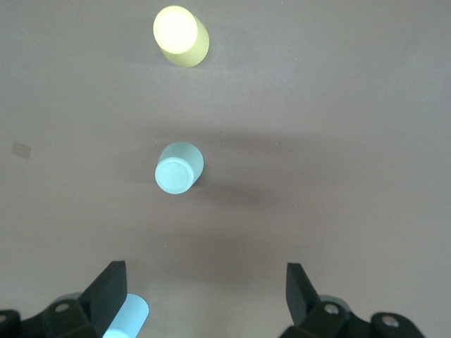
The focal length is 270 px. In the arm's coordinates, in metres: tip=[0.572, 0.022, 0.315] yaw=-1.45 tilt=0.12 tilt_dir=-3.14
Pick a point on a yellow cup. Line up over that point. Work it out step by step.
Yellow cup: pixel (180, 35)
Spot straight below the gripper: (221, 160)
Gap right in the picture ≈ -0.047 m
Gap up in the picture ≈ 0.182 m
Picture right, in the arm's axes = (cos(yaw), sin(yaw)) = (cos(-1.45), sin(-1.45)) = (0.121, -0.993)
Picture up, in the arm's axes = (-sin(yaw), cos(yaw)) = (0.993, 0.121)
Move = gap right * picture right + gap up * picture up = -0.047 * (0.121, -0.993) + 0.182 * (0.993, 0.121) = (0.175, 0.069) m
New position = tip + move = (0.572, 0.022) + (0.175, 0.069) = (0.747, 0.091) m
Distance to move = sqrt(0.175^2 + 0.069^2) = 0.188 m
Lined up before the move (within 0.02 m)? 0.188 >= 0.02, so no
